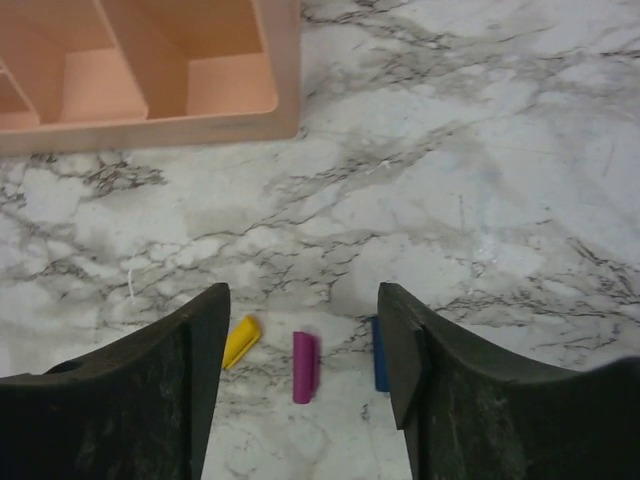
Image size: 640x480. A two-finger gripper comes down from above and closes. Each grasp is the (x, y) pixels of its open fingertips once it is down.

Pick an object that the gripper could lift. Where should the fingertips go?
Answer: [[279, 364], [334, 367]]

